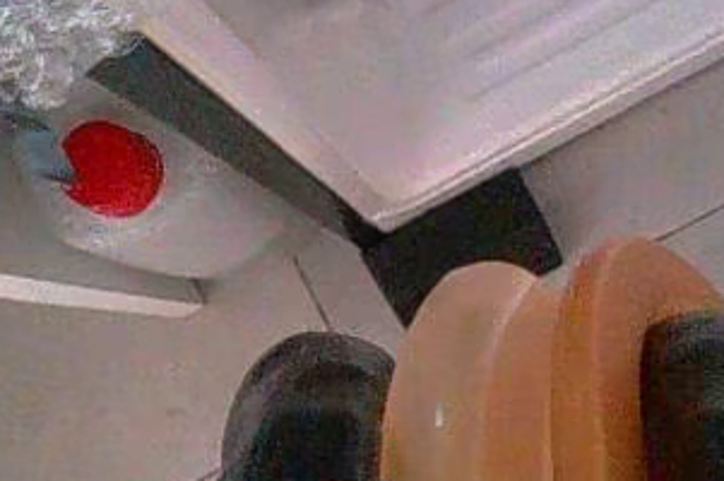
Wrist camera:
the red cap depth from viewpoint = 43.0 cm
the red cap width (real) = 3.8 cm
